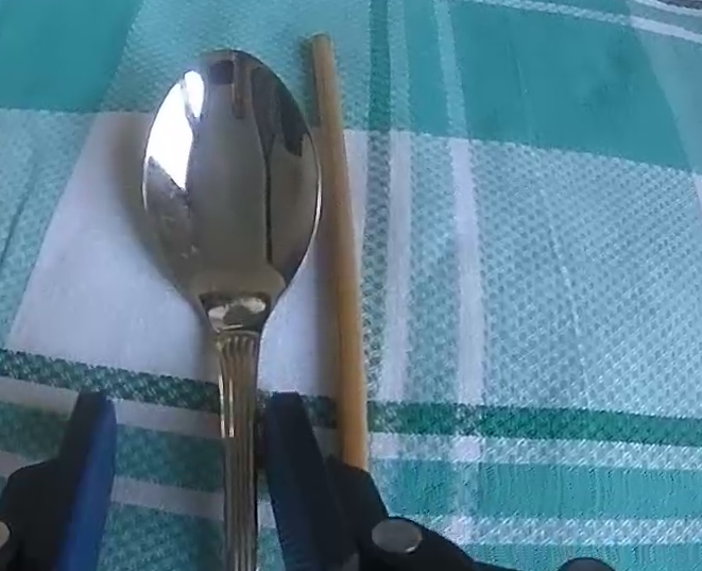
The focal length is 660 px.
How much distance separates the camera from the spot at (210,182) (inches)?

5.6

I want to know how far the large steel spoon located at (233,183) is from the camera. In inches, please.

5.6

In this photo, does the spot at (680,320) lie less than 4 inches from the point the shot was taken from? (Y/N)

N

